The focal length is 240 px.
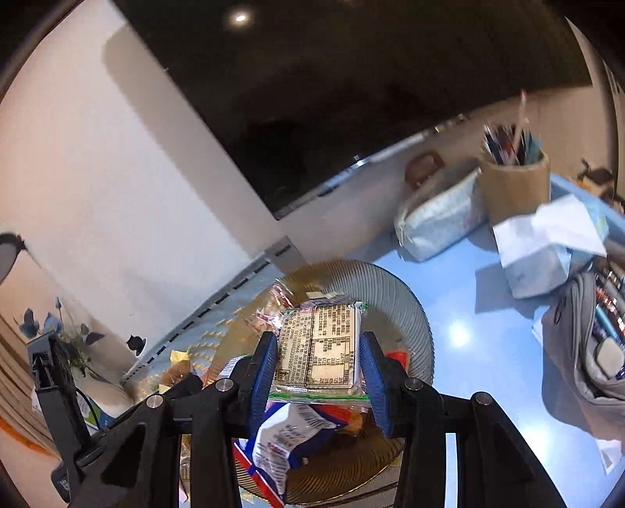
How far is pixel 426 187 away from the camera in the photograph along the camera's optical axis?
292 mm

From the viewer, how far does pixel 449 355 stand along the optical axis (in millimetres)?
217

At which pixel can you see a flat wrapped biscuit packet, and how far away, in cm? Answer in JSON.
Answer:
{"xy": [318, 348], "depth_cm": 11.6}

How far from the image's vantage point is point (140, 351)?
34.7 cm

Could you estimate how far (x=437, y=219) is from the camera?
27.1 cm

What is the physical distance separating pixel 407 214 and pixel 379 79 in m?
0.177

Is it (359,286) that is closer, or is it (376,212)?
(359,286)

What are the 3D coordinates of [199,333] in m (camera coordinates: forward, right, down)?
(0.366, -0.190, 0.096)

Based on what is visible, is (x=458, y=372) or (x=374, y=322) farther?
(x=374, y=322)

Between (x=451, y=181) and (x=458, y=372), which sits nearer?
(x=458, y=372)

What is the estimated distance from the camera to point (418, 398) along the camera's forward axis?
0.217 feet

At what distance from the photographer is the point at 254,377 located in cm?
8.3

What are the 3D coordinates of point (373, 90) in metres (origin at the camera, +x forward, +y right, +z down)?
(0.179, 0.060, -0.184)

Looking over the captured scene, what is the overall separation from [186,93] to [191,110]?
0.367 feet

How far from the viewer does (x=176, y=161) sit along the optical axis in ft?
0.894

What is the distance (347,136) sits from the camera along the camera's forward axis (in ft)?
0.686

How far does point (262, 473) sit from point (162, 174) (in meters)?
0.379

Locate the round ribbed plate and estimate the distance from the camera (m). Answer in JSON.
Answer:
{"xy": [410, 309], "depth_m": 0.210}

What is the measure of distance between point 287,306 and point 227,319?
131 mm
